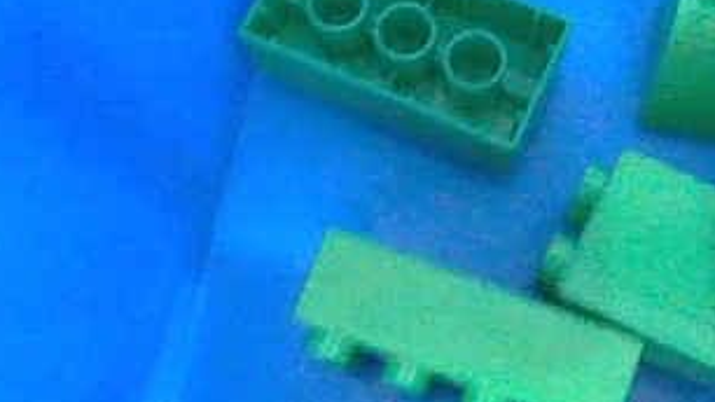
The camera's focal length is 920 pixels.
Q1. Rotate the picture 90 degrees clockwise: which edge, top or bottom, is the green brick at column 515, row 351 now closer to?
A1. bottom

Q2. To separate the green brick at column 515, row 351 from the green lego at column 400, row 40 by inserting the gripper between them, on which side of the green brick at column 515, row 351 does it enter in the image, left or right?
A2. left

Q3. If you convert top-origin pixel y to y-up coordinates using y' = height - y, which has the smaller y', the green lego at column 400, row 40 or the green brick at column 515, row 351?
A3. the green brick

